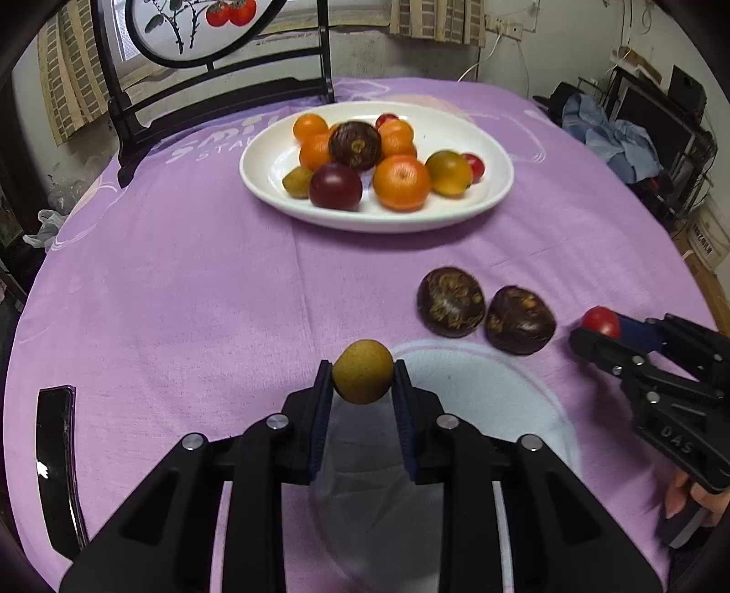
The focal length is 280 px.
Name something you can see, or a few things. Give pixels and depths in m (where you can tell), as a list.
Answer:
- white oval plate (456, 219): 0.172 m
- small yellow-brown fruit (362, 372): 0.106 m
- black phone-like slab (57, 456)
- purple tablecloth (183, 283): 0.180 m

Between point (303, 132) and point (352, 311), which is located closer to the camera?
point (352, 311)

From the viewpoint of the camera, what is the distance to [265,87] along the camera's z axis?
31.7 centimetres

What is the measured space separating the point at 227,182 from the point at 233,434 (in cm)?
23.3

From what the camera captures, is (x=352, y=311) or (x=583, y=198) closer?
(x=352, y=311)

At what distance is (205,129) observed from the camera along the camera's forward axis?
33.9 centimetres

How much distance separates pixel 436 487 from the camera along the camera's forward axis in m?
0.11

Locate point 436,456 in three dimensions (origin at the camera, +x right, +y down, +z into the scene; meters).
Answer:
(0.021, 0.043, 0.066)

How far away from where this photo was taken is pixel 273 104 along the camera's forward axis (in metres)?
0.36

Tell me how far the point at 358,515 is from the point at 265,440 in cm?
8.1

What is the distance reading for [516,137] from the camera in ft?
0.99

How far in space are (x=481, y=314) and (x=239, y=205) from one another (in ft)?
0.70

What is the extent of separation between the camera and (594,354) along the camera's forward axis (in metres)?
0.12

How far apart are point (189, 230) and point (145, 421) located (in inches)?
6.43

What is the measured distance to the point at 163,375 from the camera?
0.465 ft

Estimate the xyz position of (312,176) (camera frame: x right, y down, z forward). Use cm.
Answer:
(-3.5, -8.8, 18.4)

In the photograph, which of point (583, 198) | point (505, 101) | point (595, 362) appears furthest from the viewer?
point (505, 101)

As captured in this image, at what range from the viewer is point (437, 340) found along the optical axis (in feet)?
0.52
